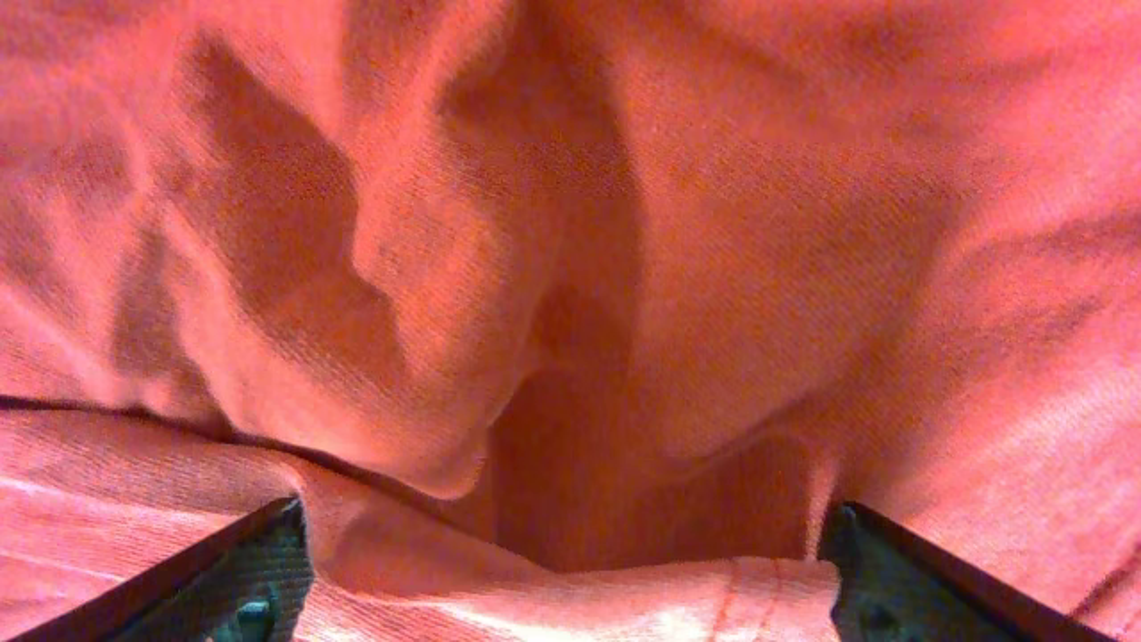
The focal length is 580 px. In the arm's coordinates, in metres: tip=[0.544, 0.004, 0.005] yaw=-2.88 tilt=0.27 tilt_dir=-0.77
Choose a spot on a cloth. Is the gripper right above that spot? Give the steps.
Cloth: at (580, 282)
Where the gripper would land: (568, 514)
Gap right in the image ≈ 0.002 m
Gap up in the image ≈ 0.041 m
Image right, in the arm's axes = (cos(yaw), sin(yaw)) = (cos(-2.88), sin(-2.88)) = (-0.966, -0.259)
Image up, in the arm's axes = (-sin(yaw), cos(yaw)) = (0.259, -0.966)
Move = gap right × image right + gap up × image up = 0.002 × (-0.966, -0.259) + 0.041 × (0.259, -0.966) = (0.009, -0.040) m
Goal = tip + move = (0.544, 0.004) + (0.009, -0.040) = (0.553, -0.036) m
Distance to move = √(0.009² + (-0.040)²) = 0.041 m
Lined up (within 0.02 m)? 0.041 ≥ 0.02, so no
